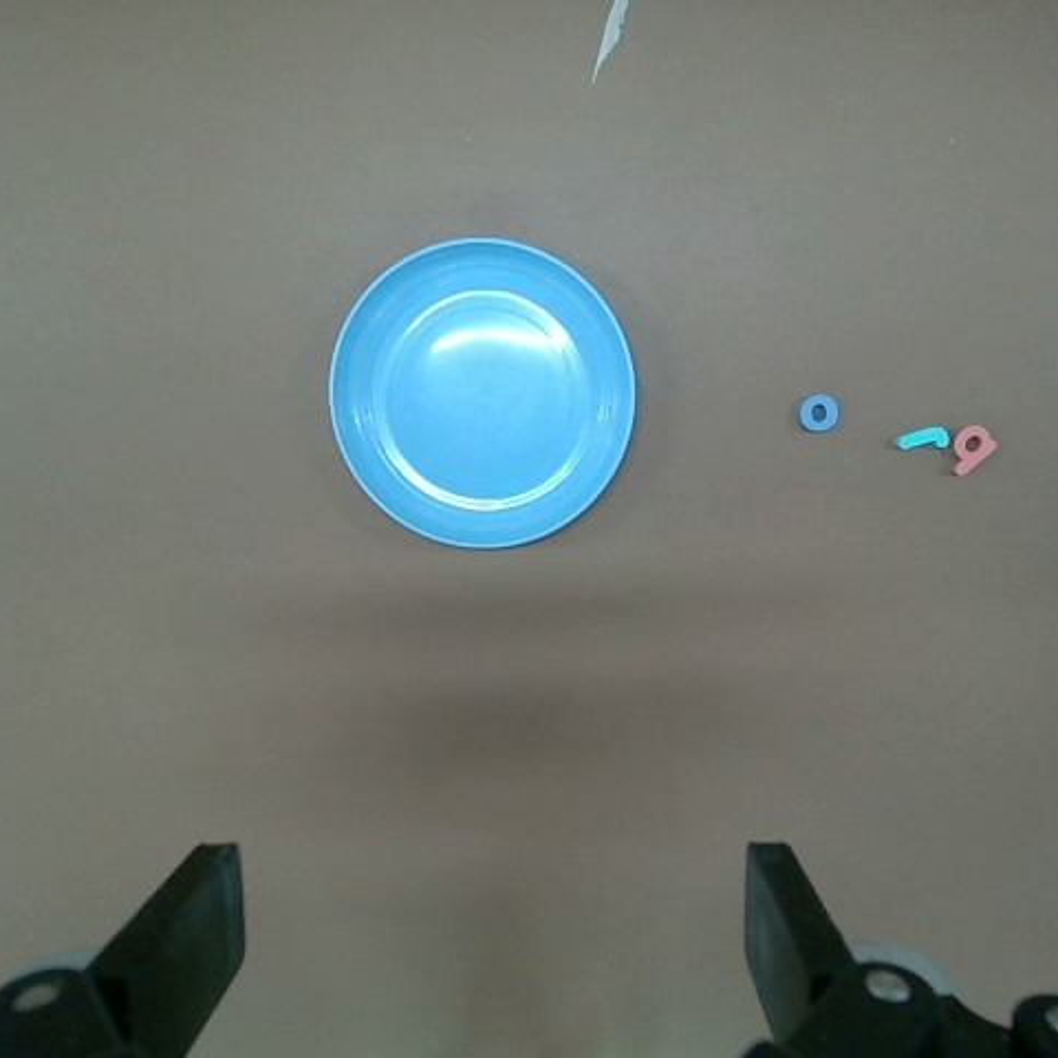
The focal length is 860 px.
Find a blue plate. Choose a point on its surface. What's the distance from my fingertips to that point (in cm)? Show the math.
Where the fingertips would meet: at (497, 861), depth ≈ 16.4 cm
Blue plate: at (483, 364), depth ≈ 56.7 cm
Ahead = object depth - fingertip depth = 56.7 - 16.4 = 40.3 cm
Right of the fingertips ≈ -3.4 cm
Down from the fingertips ≈ -17.8 cm
Straight-line distance = sqrt(ahead^2 + right^2 + down^2) = sqrt(40.3^2 + (-3.4)^2 + (-17.8)^2) = 44.2 cm
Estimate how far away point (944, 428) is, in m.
0.576
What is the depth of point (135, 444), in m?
0.581
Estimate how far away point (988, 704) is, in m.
0.609
